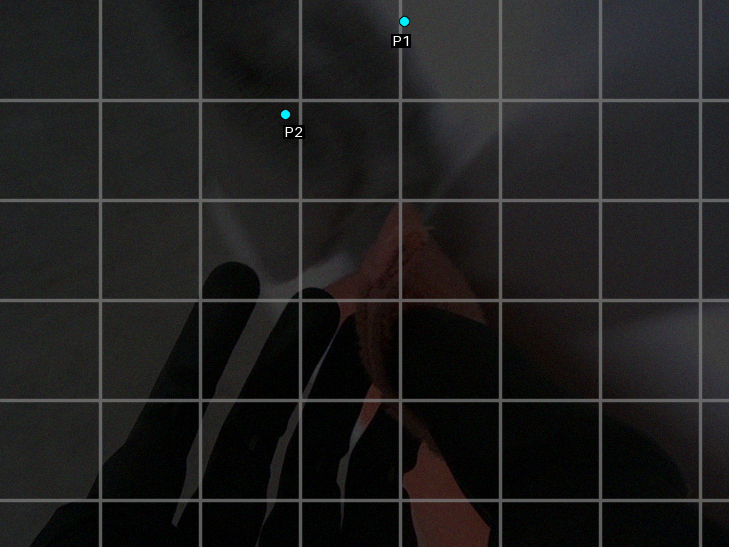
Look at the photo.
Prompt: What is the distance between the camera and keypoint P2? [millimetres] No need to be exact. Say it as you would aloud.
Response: one hundred ninety-seven millimetres

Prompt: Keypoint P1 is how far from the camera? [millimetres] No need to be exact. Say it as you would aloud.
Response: two hundred millimetres

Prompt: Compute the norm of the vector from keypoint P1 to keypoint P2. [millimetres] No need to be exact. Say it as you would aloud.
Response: sixty-nine millimetres

